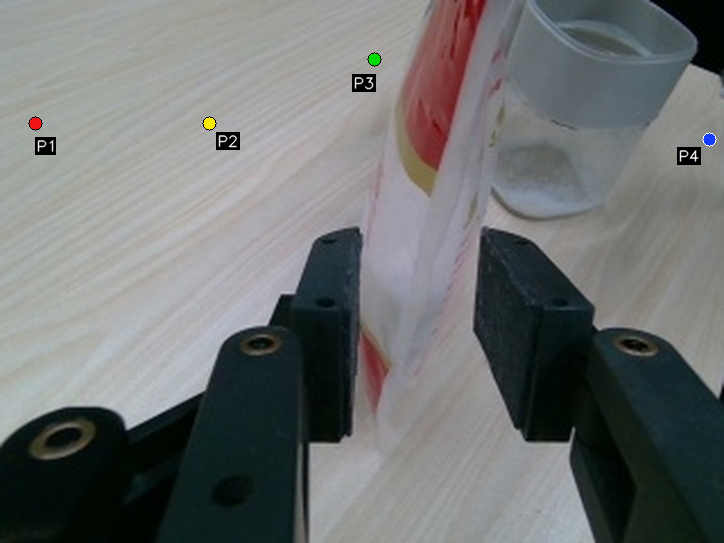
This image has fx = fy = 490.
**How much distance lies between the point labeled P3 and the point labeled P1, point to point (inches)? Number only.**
9.4

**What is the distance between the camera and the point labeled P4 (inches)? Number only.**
14.3

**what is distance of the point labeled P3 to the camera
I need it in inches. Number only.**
15.4

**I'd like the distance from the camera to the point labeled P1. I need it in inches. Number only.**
12.0

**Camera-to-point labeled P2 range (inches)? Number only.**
12.6

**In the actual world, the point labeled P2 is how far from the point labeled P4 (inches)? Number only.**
14.5

